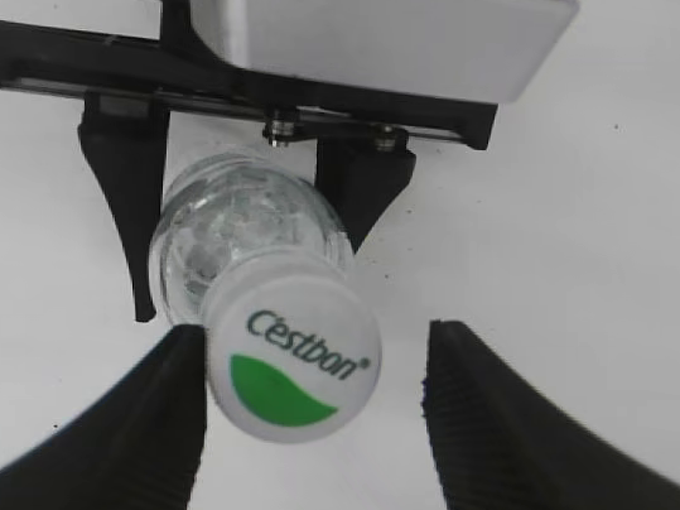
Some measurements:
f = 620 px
measured depth of the cap at (295, 360) (centimeters): 9.8
the cap at (295, 360) side-to-side offset (centimeters): left 0.4
